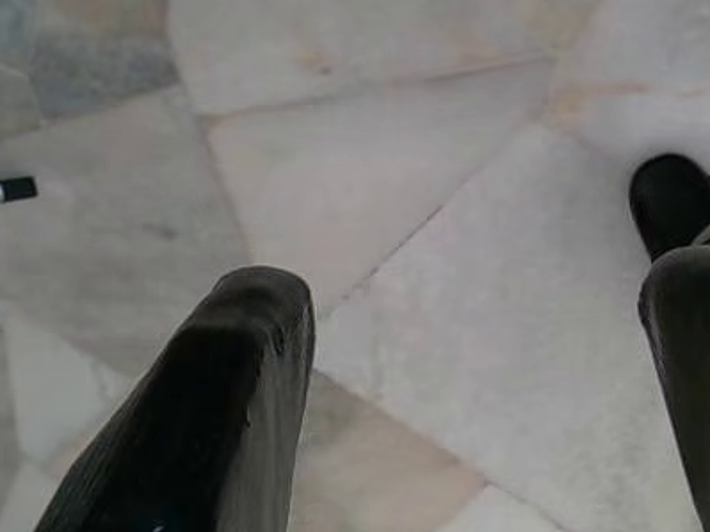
- I'd like to know how much farther the surface at 322,235 is than the surface at 226,468 from where the camera is.
- 0.615 m.
- I'd like to know how much farther the surface at 63,388 is than the surface at 379,287 from where the camera is.
- 0.156 m.
- Please give distance of the surface at 557,335 from the surface at 226,468.
- 0.597 m.
- Estimate how far from the lens the surface at 292,150 is.
- 0.669 m.
